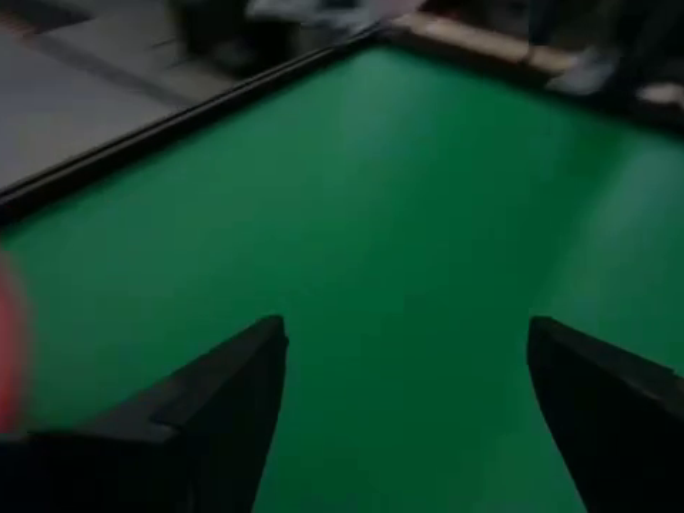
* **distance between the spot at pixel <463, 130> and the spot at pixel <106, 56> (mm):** 2711
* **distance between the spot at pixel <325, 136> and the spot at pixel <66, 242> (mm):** 261
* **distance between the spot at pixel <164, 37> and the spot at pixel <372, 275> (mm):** 3062
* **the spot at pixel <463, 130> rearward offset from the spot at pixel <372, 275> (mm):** 175
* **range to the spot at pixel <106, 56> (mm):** 2619
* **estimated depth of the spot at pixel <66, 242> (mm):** 360
